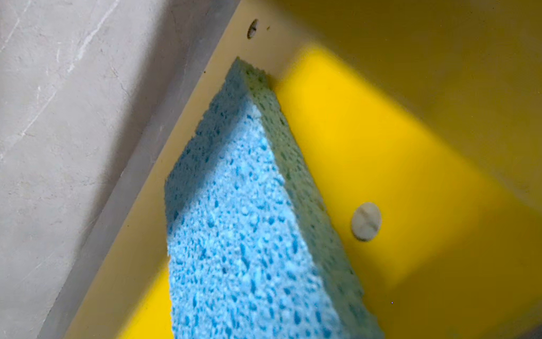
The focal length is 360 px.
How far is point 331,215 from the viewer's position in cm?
10.5

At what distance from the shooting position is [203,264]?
4.68 inches

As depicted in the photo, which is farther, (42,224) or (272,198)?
(42,224)

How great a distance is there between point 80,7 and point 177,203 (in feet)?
0.780

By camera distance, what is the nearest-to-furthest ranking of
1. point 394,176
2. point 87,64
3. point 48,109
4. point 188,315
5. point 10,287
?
point 394,176 < point 188,315 < point 87,64 < point 48,109 < point 10,287

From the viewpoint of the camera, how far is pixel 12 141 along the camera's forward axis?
1.233ft

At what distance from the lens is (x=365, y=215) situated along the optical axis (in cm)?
9.6

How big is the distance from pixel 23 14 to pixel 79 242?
29.2 cm

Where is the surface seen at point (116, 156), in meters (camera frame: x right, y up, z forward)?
(-0.177, 0.012, 0.411)

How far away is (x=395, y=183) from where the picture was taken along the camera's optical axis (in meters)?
0.092

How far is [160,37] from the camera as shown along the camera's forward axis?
33.5 cm

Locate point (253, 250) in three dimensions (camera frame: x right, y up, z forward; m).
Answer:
(-0.005, -0.022, 0.102)

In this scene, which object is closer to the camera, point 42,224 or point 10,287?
point 42,224

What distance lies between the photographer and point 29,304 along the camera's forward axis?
568mm

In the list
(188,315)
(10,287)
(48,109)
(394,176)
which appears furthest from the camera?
(10,287)

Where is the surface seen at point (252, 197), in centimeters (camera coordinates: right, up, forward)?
(-0.6, -0.9, 11.3)

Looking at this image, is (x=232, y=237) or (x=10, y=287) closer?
(x=232, y=237)

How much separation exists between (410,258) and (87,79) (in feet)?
1.150

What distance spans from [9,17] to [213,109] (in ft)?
0.832

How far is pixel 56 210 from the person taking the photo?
17.64 inches

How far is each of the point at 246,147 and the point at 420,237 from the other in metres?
0.064

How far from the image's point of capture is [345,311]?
7.9 cm
